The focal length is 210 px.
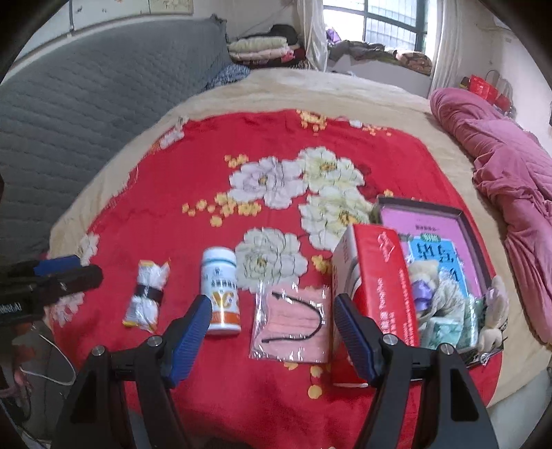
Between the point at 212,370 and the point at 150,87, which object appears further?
the point at 150,87

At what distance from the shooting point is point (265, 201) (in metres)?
0.381

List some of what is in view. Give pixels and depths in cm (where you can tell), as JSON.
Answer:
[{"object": "bottle", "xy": [223, 294], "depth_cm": 24.2}, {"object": "banded packet", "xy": [147, 297], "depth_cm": 25.3}, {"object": "box", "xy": [380, 290], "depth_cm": 18.7}, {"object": "blanket", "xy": [166, 214], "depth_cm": 36.8}, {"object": "bagged mask", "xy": [293, 325], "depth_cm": 23.9}, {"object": "tray", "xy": [473, 235]}]

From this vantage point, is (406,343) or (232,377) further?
(232,377)

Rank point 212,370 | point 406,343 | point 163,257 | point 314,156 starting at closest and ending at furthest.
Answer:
point 406,343, point 212,370, point 163,257, point 314,156

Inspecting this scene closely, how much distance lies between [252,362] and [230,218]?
0.235 metres

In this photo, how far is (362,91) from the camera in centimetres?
93.6

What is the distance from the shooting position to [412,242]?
31.4 cm

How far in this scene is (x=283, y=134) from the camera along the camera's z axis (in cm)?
52.3

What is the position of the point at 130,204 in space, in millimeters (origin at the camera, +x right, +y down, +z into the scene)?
(-326, -83, 397)

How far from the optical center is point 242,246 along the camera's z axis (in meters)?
0.323

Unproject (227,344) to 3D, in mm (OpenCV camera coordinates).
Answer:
(-58, 127, 234)

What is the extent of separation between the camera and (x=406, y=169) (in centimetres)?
43.8

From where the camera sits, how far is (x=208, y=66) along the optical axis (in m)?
1.002

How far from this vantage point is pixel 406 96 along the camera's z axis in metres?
0.985

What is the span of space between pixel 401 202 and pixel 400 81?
283.8cm

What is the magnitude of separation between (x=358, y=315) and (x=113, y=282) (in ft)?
1.200

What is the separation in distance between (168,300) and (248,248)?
5.65 inches
